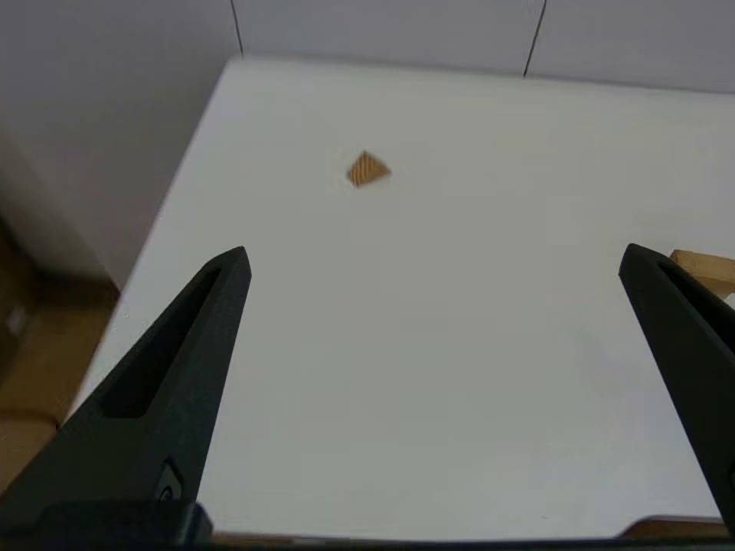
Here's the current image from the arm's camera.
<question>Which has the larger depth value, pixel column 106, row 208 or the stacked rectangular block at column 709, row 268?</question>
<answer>Pixel column 106, row 208.</answer>
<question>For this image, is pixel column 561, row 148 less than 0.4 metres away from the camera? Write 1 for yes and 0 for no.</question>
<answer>0</answer>
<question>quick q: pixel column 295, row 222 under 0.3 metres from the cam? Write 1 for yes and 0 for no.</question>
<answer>0</answer>
